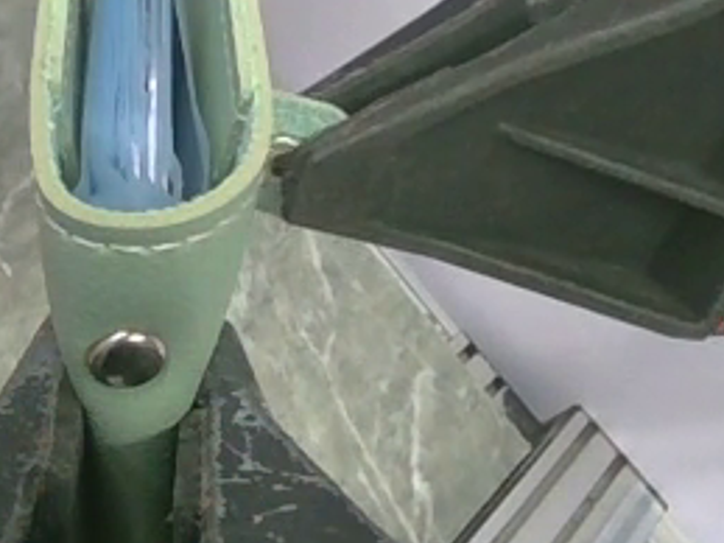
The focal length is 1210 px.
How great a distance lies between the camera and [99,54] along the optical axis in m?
0.11

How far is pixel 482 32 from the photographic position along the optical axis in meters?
0.20

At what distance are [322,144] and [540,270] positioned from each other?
0.05m

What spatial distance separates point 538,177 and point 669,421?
0.69m

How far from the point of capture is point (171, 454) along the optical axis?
3.81 inches

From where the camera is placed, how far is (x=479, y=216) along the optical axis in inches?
7.98

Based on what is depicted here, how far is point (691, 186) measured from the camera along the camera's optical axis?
0.21 metres

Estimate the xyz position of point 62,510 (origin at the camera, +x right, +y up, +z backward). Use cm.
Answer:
(-2.1, -1.7, -8.5)

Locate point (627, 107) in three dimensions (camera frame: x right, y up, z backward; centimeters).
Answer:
(4.2, 2.7, -20.2)

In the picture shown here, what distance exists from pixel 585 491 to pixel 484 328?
0.13 m

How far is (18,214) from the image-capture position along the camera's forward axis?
0.68 metres

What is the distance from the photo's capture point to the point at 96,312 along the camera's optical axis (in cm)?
9.9

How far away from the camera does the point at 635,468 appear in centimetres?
88.8

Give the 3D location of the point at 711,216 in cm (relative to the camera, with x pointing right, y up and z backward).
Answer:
(5.8, 1.0, -21.3)

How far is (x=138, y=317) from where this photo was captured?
0.10 m

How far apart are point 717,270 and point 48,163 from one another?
145 mm

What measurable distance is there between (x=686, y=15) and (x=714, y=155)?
0.03 metres
